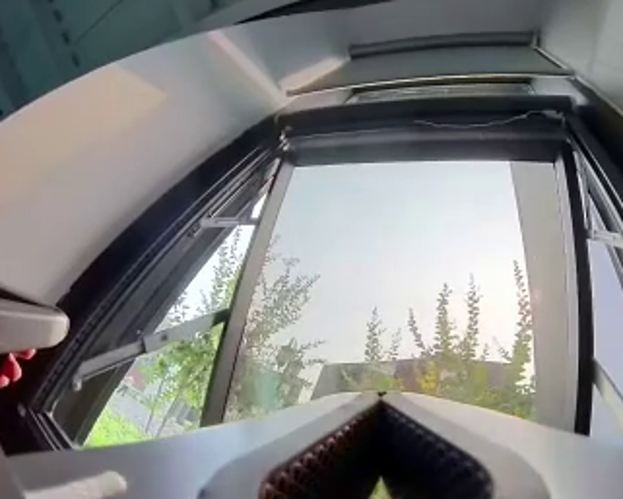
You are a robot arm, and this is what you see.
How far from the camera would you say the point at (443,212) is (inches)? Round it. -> 22 inches
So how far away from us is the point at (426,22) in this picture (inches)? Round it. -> 36 inches
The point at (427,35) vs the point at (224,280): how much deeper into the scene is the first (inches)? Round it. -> 12 inches
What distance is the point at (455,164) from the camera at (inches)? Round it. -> 23 inches
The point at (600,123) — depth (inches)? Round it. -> 13 inches
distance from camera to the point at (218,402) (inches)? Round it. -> 23 inches
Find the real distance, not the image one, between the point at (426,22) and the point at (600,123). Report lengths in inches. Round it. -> 35 inches
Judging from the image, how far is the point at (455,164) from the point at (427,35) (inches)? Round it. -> 30 inches
